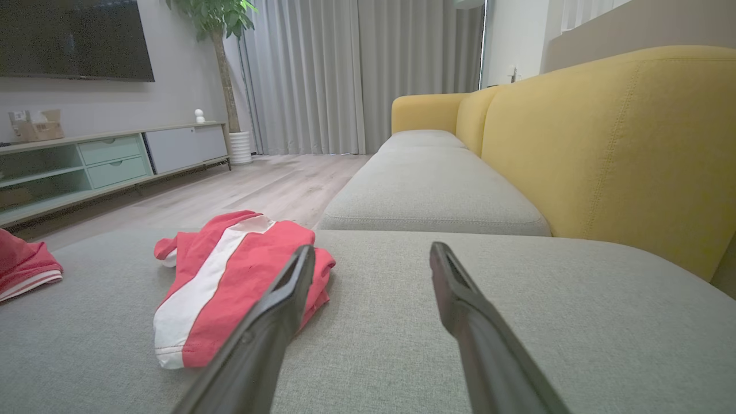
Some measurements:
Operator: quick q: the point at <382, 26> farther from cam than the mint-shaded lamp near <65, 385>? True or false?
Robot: No mint-shaded lamp in view, so I can't say.
Operator: Check whether the distance from the camera to the point at <192, 48> is below 20 feet. True or false?
Robot: True
Operator: The low TV cabinet near <115, 161> is how far from the camera in feet?
Robot: 6.2 feet
